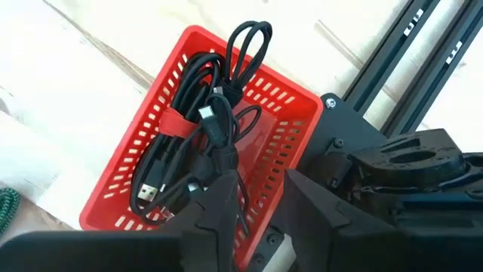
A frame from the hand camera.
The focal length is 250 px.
[request] Imagine sliding the red strap near (x=175, y=125) to where the red basket near (x=270, y=148) is: how far left/right, up/down and forward/back does it go, by the camera's axes?
1. 7 cm right / 2 cm down / 5 cm forward
2. 7 cm left / 2 cm down / 5 cm forward
[reply] 1. 7 cm right / 2 cm down / 5 cm forward
[request] Based on the image, should the gripper go left or right to retreat from the metal connector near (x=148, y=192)?
1. left
2. right
[reply] 2. right
[request] Does a forward move of 3 cm leave the gripper's fingertips short of the metal connector?
1. Yes
2. No
[reply] 1. Yes
[request] With the metal connector as the fixed target, is the red basket near (x=270, y=148) moved down or up in the image?
1. down
2. up
[reply] 1. down
